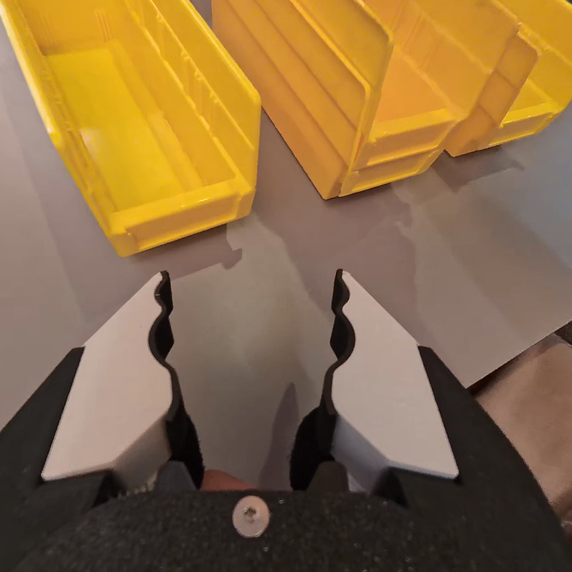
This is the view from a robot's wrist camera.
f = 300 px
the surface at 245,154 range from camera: 19.4 cm
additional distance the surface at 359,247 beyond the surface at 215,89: 7.5 cm
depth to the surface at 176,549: 4.2 cm
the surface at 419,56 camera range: 27.0 cm
